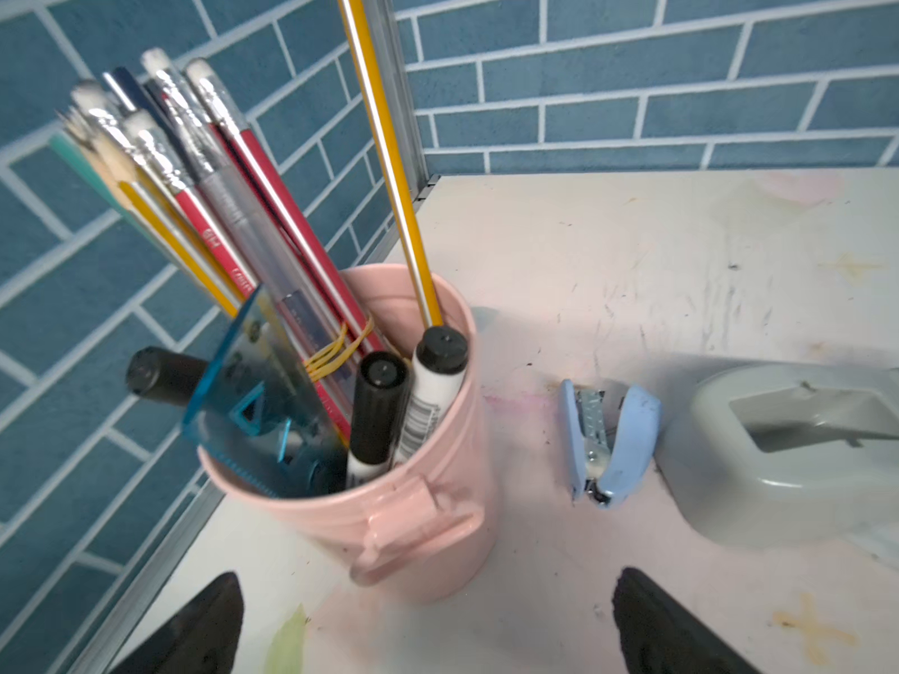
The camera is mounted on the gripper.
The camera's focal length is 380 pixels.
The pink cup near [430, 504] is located 17mm from the end effector's fingertips.
